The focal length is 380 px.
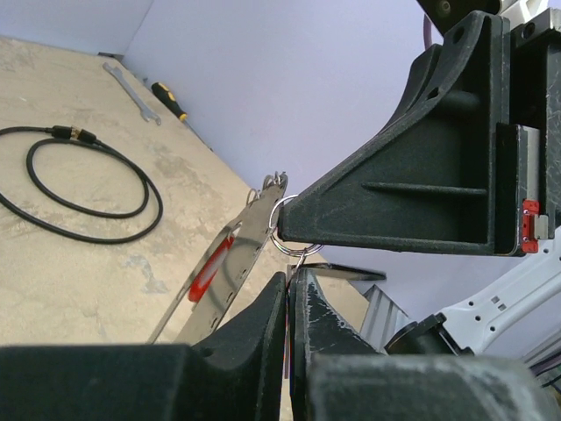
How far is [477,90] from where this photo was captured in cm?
14.9

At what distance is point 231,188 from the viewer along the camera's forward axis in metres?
0.70

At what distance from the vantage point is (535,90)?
14.2cm

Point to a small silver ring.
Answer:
(297, 246)

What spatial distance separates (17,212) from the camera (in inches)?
15.05

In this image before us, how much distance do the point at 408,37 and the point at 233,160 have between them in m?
0.41

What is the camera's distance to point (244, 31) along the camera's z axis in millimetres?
743

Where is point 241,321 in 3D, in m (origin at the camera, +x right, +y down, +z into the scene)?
(-0.009, 0.027, 0.094)

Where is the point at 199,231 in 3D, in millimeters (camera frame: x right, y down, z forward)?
(-113, 30, 543)

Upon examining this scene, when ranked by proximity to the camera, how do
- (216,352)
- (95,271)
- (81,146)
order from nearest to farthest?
1. (216,352)
2. (95,271)
3. (81,146)

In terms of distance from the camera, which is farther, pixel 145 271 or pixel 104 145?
pixel 104 145

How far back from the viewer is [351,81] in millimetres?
684

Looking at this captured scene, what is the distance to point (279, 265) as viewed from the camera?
60.9 centimetres

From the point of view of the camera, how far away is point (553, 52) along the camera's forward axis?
0.14m

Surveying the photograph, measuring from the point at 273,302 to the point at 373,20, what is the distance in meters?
0.67

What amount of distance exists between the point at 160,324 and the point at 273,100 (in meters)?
0.51

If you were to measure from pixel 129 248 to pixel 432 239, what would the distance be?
376 millimetres

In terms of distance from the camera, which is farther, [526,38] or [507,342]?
[507,342]
